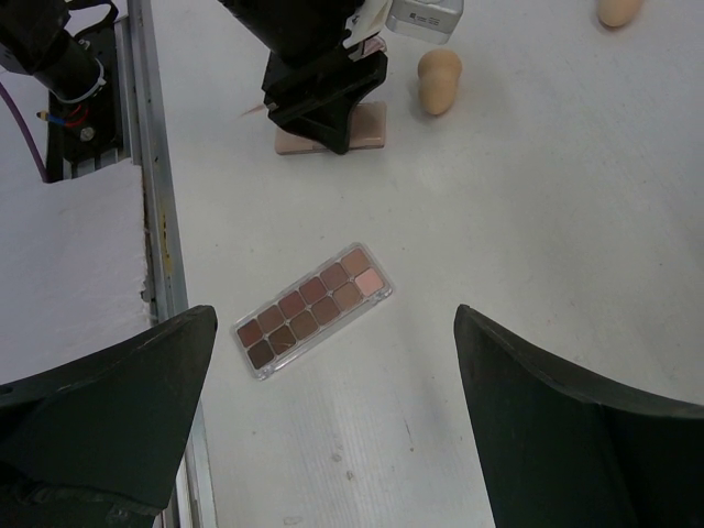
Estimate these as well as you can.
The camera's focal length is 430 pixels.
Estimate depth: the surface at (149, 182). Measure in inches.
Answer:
17.8 inches.
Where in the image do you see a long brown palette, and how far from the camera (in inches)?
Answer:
(314, 311), 13.9 inches
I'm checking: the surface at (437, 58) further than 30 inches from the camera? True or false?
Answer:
False.
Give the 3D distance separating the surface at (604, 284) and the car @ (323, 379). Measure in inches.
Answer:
Not found.
